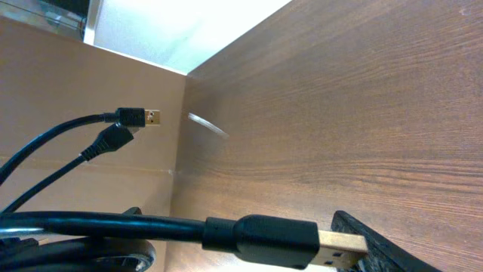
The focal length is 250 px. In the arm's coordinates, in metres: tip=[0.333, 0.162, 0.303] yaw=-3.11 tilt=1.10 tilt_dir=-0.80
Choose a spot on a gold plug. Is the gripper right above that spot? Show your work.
Gold plug: at (339, 245)
Where the gripper would land: (239, 224)
Gap right in the image ~ 0.032 m
Gap up in the image ~ -0.006 m
Image right, in the arm's axes = (cos(yaw), sin(yaw)) = (cos(-3.11), sin(-3.11)) = (-1.000, -0.032)
Image up, in the arm's axes = (-sin(yaw), cos(yaw)) = (0.032, -1.000)
Move = gap right * image right + gap up * image up = 0.032 * (-1.000, -0.032) + (-0.006) * (0.032, -1.000) = (-0.032, 0.005) m
Target = tip + move = (0.333, 0.162) + (-0.032, 0.005) = (0.301, 0.167) m
Distance to move = sqrt((-0.032)**2 + 0.005**2) = 0.032 m
Lined up (within 0.02 m)? 0.032 >= 0.02, so no
